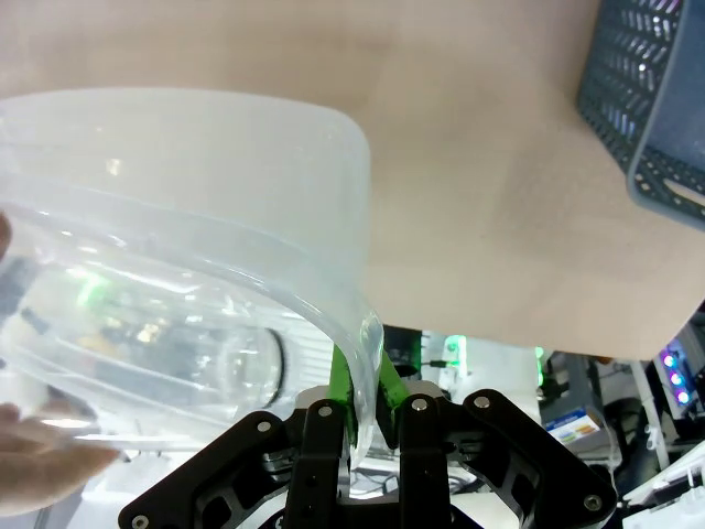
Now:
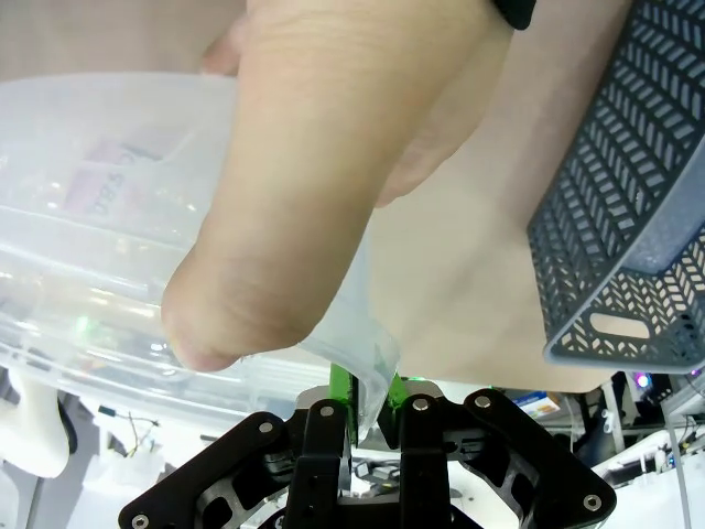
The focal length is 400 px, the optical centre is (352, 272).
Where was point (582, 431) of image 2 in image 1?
[618, 461]
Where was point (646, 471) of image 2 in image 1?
[693, 485]
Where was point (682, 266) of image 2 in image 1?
out of view
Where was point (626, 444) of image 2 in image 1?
[671, 460]
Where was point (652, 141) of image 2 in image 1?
out of view
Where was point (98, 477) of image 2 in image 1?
[97, 486]
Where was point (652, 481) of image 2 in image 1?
[699, 495]
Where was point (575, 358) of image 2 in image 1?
[664, 209]
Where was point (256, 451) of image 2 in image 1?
on the gripper
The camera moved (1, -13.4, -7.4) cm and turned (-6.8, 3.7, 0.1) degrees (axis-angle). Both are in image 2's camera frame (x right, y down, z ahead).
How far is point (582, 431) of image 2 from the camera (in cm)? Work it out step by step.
Same point in image 1: (618, 461)
Lens distortion: too large to triangulate
Depth ≈ 221.7 cm
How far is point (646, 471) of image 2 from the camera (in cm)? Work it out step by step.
Same point in image 1: (693, 485)
Lens distortion: too large to triangulate
Depth ≈ 114.8 cm
